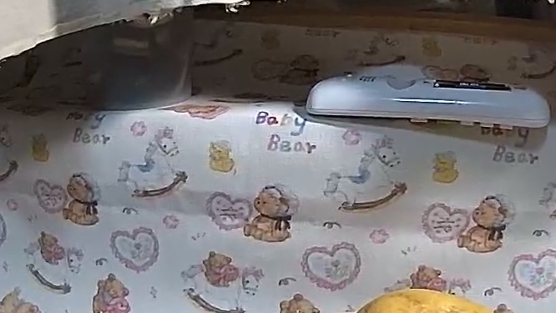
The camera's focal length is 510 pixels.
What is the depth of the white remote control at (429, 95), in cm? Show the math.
True size: about 13.7 cm
Endpoints: (310, 88), (548, 103)
Apparent size = sqrt((548 - 310)^2 + (103 - 88)^2) = 238 px
Depth = focal length * true size / apparent size = 510 * 13.7 / 238 = 29.4 cm
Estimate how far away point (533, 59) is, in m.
0.389
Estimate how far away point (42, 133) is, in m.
0.313
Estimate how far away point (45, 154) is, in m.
0.314
